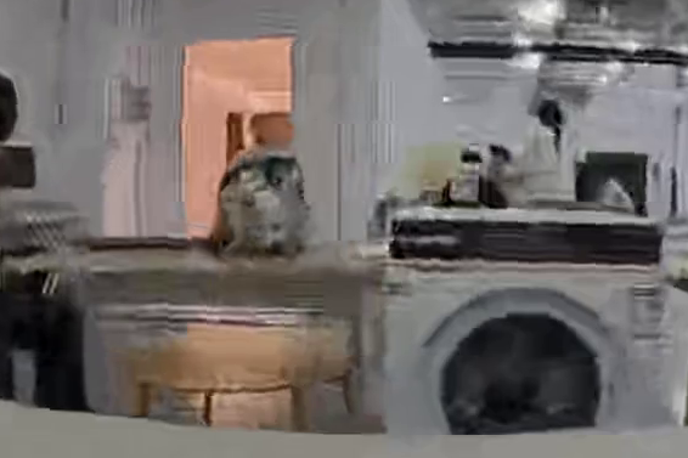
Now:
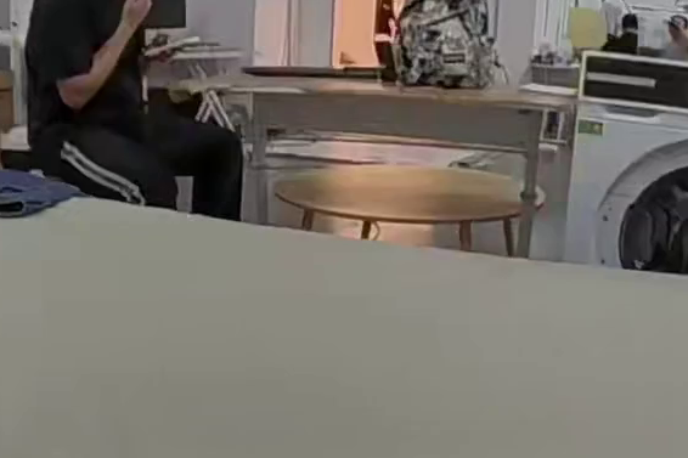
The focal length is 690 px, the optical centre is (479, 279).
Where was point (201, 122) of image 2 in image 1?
[44, 295]
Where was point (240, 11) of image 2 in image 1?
[88, 170]
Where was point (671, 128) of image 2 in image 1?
[478, 282]
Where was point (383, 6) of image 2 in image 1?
[229, 159]
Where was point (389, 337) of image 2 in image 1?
out of view
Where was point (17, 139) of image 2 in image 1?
out of view
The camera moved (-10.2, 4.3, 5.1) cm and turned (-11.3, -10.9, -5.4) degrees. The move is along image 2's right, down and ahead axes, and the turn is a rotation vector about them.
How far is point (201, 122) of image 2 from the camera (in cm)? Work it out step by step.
Same point in image 1: (44, 295)
Lens distortion: too large to triangulate
Depth by eye ≈ 205.2 cm
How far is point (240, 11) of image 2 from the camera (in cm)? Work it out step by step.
Same point in image 1: (88, 170)
Lens distortion: too large to triangulate
Depth by eye ≈ 567.8 cm
